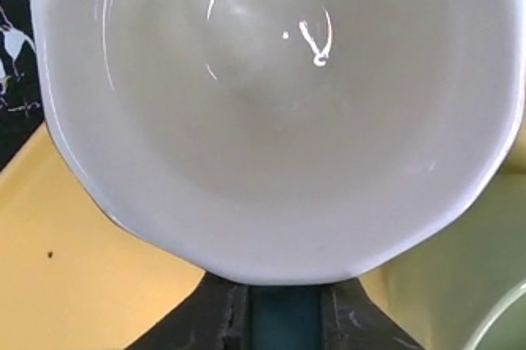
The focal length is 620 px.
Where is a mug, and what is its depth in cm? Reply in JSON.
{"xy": [282, 0], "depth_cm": 11.0}
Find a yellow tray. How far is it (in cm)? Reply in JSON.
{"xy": [35, 274], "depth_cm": 22.4}
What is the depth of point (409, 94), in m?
0.112
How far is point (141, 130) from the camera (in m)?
0.108
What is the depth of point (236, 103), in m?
0.113
